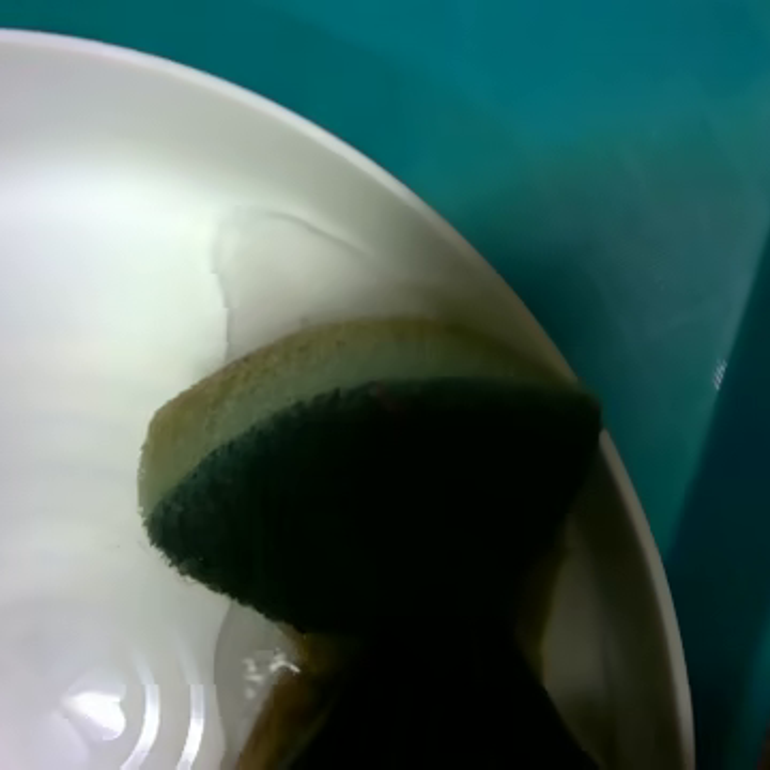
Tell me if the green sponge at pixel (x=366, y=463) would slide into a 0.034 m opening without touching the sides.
no
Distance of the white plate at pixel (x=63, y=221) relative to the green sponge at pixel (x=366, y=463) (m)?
0.059
